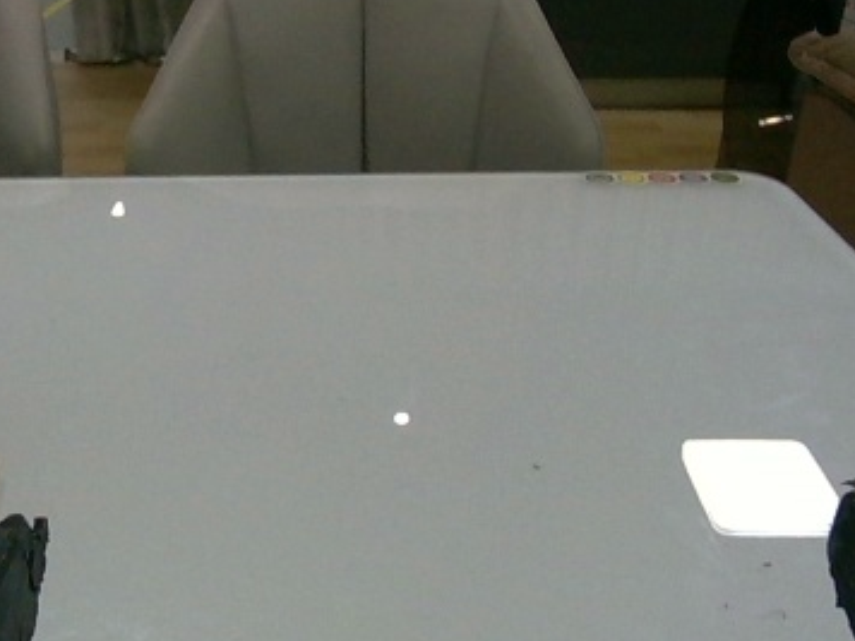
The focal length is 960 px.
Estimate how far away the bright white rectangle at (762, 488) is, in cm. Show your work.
Real span ~ 7.3 cm
Edge pixels: (695, 488), (832, 488)
Apparent span = 832 - 695 = 137 px
Distance = focal length * real span / apparent span = 960 * 7.3 / 137 = 51.2 cm
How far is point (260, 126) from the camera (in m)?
0.979
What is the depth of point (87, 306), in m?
0.689
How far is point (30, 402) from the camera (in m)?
0.580
